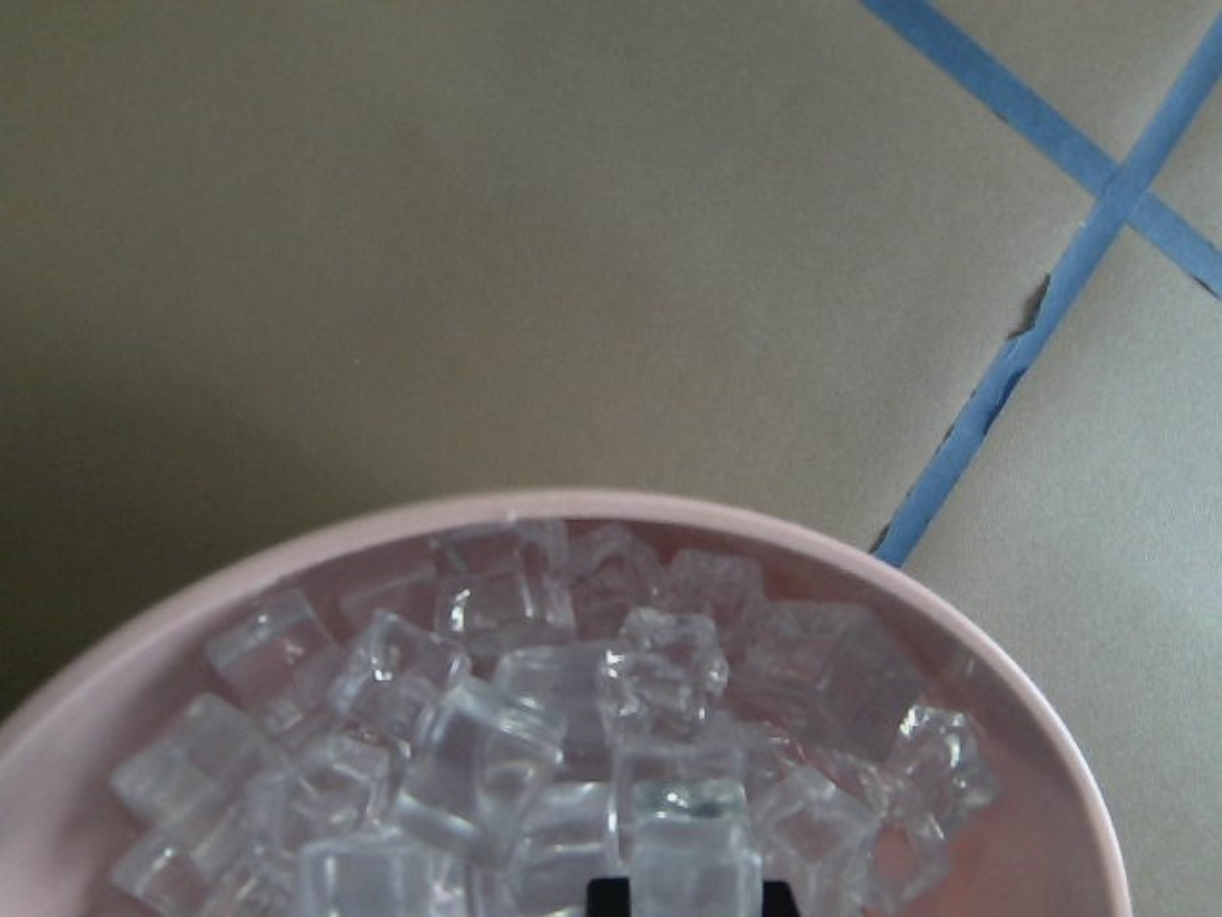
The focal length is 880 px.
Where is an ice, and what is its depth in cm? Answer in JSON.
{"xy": [485, 759], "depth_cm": 16.2}
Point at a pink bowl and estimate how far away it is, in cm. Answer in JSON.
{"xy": [1041, 854], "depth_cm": 16.1}
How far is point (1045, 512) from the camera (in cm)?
24.7
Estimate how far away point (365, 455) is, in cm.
21.1
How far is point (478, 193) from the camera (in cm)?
20.5
